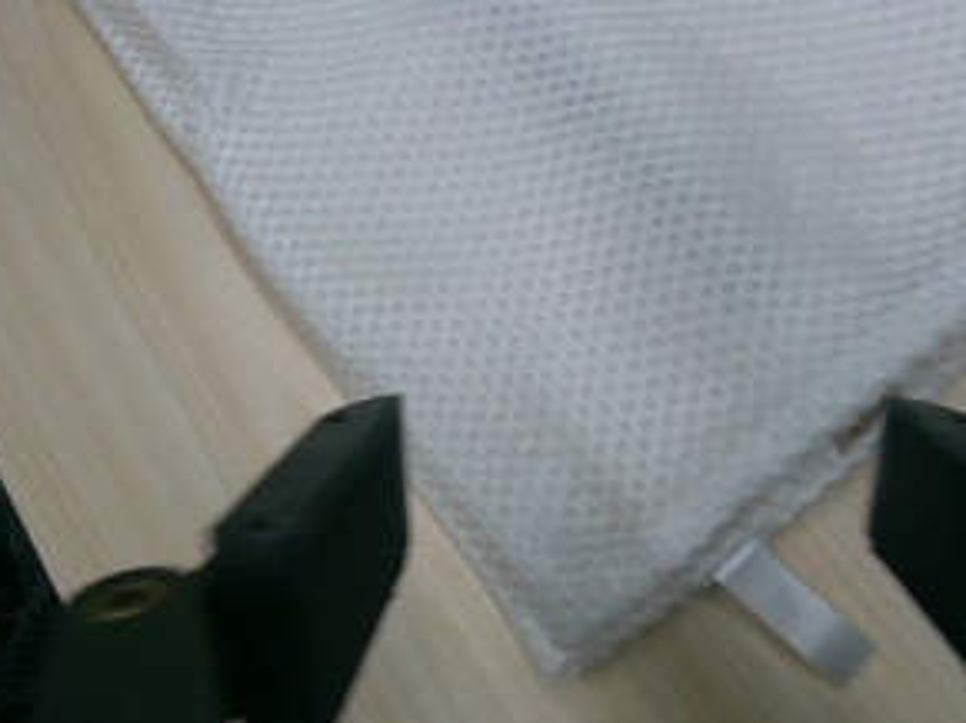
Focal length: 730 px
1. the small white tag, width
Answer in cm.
1.2 centimetres
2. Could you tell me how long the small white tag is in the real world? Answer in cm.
3.1 centimetres
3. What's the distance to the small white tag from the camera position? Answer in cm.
13.9 centimetres
